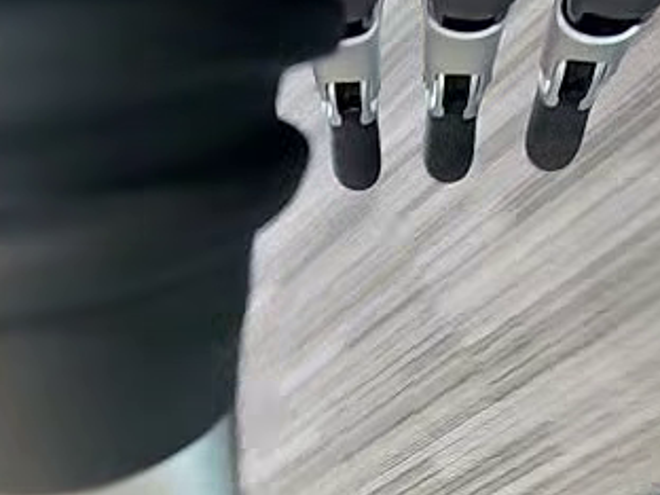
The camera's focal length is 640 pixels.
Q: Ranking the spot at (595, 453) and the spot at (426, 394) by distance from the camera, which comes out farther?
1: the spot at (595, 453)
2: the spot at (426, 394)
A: 2
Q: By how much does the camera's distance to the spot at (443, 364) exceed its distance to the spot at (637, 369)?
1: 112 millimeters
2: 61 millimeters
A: 1
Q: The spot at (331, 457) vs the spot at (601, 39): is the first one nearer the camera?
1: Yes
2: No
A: 2
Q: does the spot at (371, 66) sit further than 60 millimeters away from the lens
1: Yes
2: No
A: 1
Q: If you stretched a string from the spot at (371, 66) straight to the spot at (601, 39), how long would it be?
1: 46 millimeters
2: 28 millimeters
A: 1
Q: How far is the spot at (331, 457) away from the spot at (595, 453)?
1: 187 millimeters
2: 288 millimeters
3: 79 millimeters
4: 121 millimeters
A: 2
